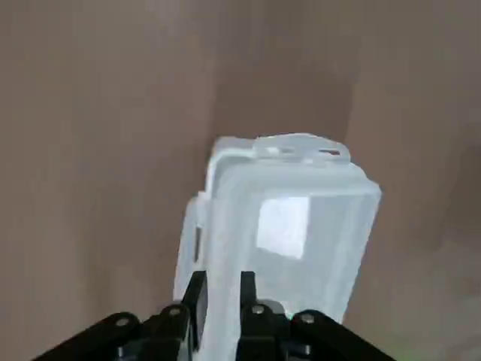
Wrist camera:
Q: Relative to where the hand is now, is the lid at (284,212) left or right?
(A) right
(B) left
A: (A)
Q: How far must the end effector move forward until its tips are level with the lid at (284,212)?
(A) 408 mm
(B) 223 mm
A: (B)
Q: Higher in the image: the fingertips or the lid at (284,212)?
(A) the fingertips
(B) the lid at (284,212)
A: (B)
